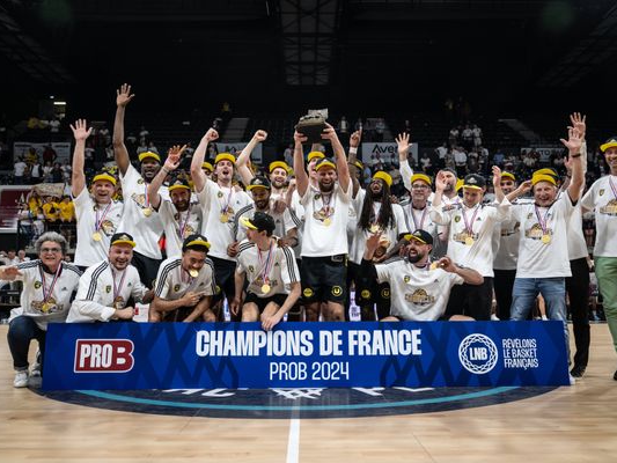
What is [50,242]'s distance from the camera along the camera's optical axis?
5.74 metres

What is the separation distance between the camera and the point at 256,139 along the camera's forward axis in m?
6.72

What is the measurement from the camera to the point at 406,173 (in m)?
7.04

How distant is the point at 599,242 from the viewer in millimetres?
5901

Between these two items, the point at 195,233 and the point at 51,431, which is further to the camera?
the point at 195,233

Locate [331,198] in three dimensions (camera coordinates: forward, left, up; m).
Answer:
(6.08, -0.24, 0.34)

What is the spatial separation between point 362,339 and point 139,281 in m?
2.27

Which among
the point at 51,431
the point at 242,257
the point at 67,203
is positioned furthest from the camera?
the point at 67,203

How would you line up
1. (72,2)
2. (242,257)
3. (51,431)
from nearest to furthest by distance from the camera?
(51,431), (242,257), (72,2)

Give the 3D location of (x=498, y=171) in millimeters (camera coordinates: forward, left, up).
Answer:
(6163, -1984, 623)

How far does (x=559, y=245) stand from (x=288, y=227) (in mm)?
2820

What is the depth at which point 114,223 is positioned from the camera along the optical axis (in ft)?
21.2

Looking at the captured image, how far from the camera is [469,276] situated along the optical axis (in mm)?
5606

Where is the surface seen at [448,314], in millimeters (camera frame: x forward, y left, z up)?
(6200, -1472, -869)

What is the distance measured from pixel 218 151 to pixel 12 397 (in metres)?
15.9

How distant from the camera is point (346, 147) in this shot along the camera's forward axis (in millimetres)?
21500

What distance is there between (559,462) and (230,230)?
4.04 m

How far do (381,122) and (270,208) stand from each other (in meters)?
18.8

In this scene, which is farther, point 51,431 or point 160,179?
point 160,179

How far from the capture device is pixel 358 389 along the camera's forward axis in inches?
205

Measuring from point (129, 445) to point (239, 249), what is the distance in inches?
105

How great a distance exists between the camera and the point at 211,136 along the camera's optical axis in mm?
6569

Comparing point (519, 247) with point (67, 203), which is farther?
point (67, 203)
